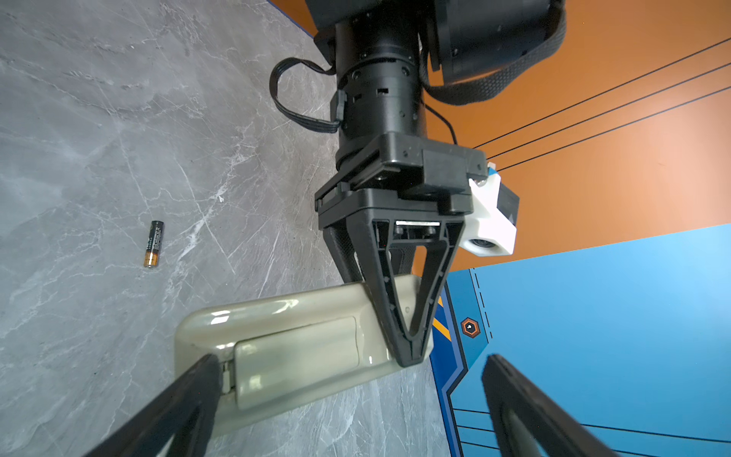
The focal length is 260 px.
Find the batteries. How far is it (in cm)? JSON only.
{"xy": [153, 244], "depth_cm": 25.5}
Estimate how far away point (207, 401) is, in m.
0.086
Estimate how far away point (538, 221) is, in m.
0.575
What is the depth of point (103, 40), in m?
0.271
